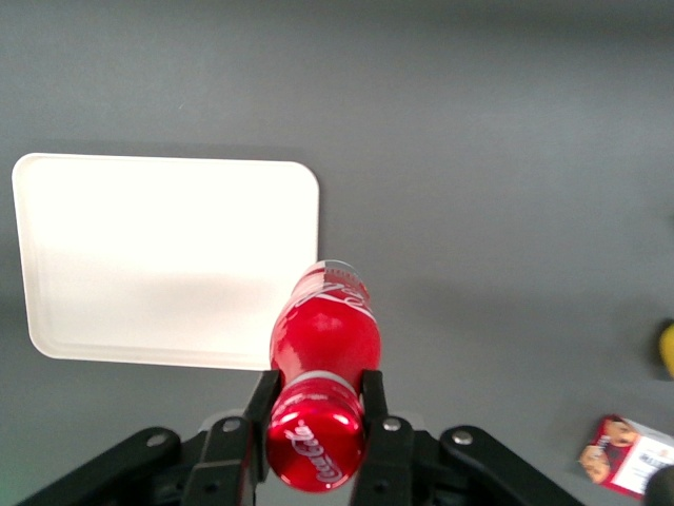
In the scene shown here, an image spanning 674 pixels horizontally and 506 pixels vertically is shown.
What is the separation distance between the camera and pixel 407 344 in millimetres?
527

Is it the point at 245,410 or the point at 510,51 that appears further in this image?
the point at 510,51

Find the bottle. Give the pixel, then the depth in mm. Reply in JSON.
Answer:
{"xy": [323, 335], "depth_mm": 163}

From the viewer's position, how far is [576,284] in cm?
50.6

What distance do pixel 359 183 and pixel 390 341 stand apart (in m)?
0.205

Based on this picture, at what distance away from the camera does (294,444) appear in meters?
0.114

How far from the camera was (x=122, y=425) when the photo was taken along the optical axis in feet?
1.838

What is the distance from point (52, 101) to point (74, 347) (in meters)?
0.314

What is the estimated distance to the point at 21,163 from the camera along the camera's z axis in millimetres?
495

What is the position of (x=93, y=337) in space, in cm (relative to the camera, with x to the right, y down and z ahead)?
(-33.2, 11.3, 53.7)

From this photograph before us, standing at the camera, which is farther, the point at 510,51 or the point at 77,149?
the point at 77,149

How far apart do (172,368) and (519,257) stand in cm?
47.4

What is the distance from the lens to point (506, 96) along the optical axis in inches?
18.46

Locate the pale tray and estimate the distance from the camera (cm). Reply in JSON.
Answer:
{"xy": [159, 253], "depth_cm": 51.3}

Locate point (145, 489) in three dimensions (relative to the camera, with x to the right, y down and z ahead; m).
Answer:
(-0.047, 0.056, 0.096)

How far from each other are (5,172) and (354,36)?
459 millimetres

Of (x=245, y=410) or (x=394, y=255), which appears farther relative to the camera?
(x=394, y=255)

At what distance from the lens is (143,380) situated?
547mm

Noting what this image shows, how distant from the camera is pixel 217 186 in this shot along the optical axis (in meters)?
0.496
